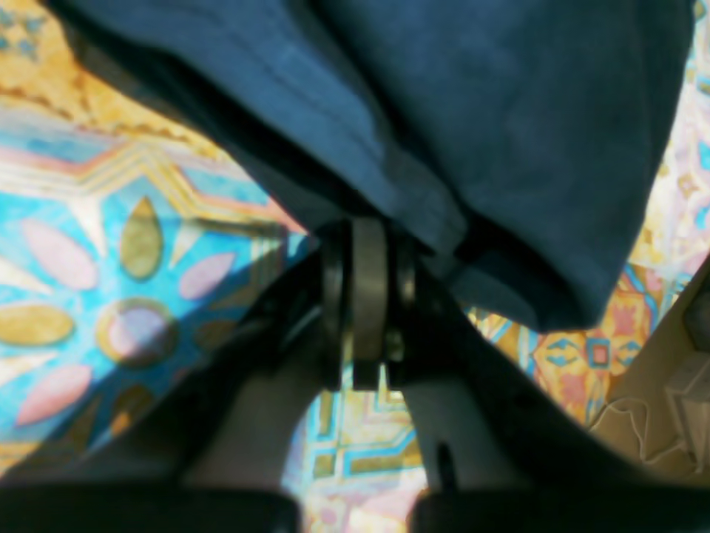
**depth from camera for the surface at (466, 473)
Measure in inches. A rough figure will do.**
3 in.

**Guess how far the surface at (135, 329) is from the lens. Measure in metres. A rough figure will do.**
0.11 m.

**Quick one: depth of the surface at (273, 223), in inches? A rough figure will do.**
5 in.

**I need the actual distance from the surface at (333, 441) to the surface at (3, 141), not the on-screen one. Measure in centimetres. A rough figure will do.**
12 cm.

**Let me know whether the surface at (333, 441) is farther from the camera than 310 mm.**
No.

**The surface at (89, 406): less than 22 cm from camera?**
Yes.

